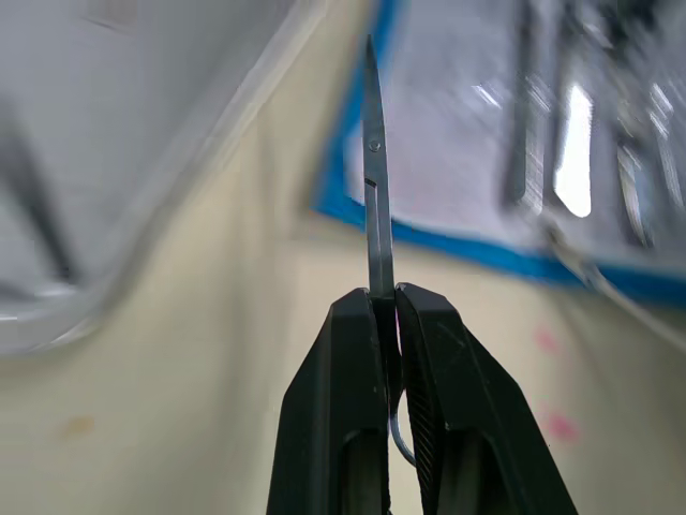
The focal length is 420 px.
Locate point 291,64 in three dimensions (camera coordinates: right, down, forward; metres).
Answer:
(-0.023, -0.088, 0.192)

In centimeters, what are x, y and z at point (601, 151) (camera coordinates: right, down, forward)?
(10.6, -4.2, 16.9)

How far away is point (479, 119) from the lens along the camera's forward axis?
6.83 inches

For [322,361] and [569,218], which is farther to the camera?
[569,218]

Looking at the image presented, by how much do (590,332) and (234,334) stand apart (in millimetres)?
132

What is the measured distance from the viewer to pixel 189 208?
0.174 metres

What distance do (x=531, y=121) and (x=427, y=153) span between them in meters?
0.045

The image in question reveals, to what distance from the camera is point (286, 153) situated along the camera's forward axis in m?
0.179

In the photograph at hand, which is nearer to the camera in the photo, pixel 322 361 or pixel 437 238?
pixel 322 361

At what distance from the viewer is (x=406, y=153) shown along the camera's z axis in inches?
6.79

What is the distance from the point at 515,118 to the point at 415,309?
5.02 inches

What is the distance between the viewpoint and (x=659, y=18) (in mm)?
188

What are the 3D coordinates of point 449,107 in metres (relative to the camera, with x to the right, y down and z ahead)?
(0.046, -0.062, 0.176)

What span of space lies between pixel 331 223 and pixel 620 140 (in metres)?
0.125

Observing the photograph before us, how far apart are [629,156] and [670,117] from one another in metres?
0.028

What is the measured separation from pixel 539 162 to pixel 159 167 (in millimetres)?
154

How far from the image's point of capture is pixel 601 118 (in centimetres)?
17.3

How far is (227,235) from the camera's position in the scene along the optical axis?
0.556ft

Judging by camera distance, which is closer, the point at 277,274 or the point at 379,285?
the point at 379,285

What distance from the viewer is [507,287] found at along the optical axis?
6.22 inches

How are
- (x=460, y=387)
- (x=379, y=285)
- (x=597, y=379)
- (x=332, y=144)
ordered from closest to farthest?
(x=460, y=387) < (x=379, y=285) < (x=597, y=379) < (x=332, y=144)

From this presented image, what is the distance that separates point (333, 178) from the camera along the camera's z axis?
0.172 metres

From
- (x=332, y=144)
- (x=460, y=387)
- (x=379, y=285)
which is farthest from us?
(x=332, y=144)
